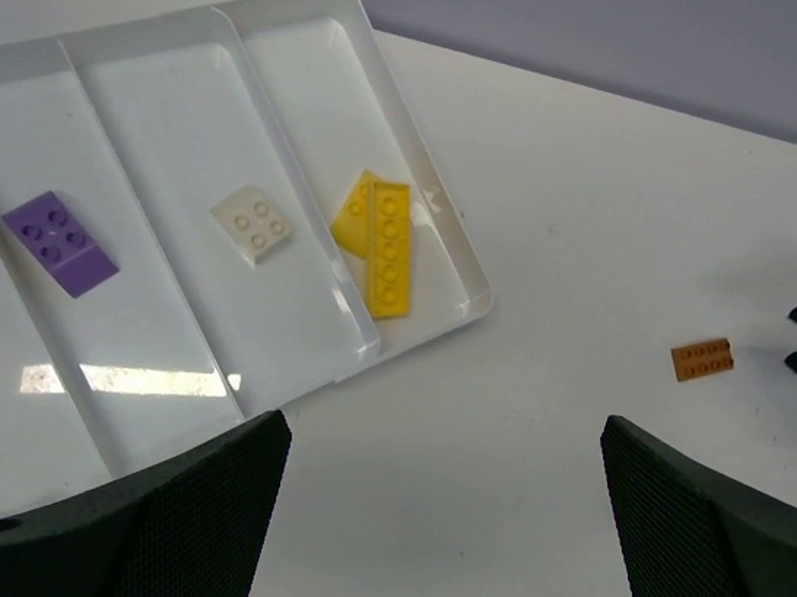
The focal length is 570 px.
To head to the tray at pixel column 143, row 120, should the purple lego at pixel column 56, row 240 move down or up in the image?
up
Should the purple lego at pixel column 56, row 240 be moved right in order to line up with the stationary gripper?
yes
Please indicate whether the gripper jaws are to the right or left of the tray at pixel column 143, row 120 in the image.
right
